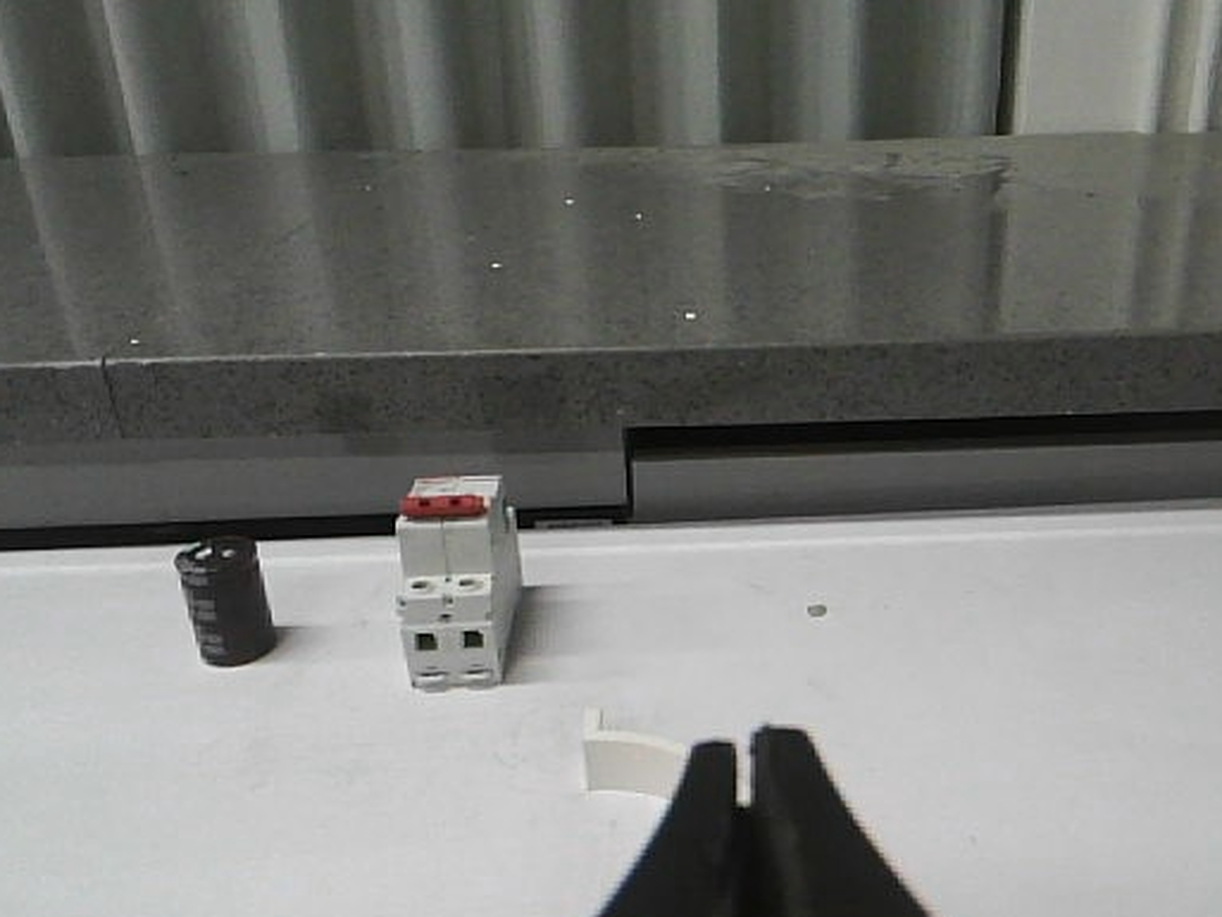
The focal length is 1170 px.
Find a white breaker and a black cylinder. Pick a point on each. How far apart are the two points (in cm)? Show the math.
White breaker: pixel (456, 527), depth ~ 45.4 cm
Black cylinder: pixel (217, 570), depth ~ 46.1 cm
Gap across the image ~ 9.5 cm
Depth gap = 46.1 - 45.4 = 0.7 cm
Total distance = sqrt(gap across the image**2 + depth gap**2) = sqrt(9.5**2 + 0.7**2) = 9.5 cm
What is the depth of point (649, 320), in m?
0.580
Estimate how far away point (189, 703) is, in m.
0.459
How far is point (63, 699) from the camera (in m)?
0.463
